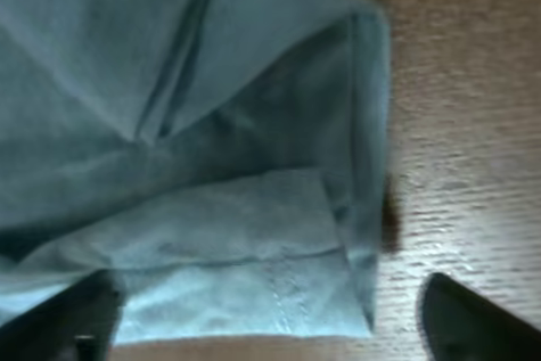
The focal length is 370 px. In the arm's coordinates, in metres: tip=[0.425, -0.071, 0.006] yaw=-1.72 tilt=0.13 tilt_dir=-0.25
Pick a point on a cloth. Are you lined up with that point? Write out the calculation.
Cloth: at (149, 85)
Spot straight below the gripper: (268, 280)
Offset right in the image ~ -0.028 m
Offset up in the image ~ 0.050 m
Image right, in the arm's axes = (cos(yaw), sin(yaw)) = (cos(-1.72), sin(-1.72)) = (-0.149, -0.989)
Image up, in the arm's axes = (-sin(yaw), cos(yaw)) = (0.989, -0.149)
Move = offset right * image right + offset up * image up = -0.028 * (-0.149, -0.989) + 0.050 * (0.989, -0.149) = (0.054, 0.020) m
Target = tip + move = (0.425, -0.071) + (0.054, 0.020) = (0.479, -0.051) m
Distance to move = sqrt(0.054**2 + 0.020**2) = 0.058 m
Lined up (within 0.02 m)? 0.058 >= 0.02, so no
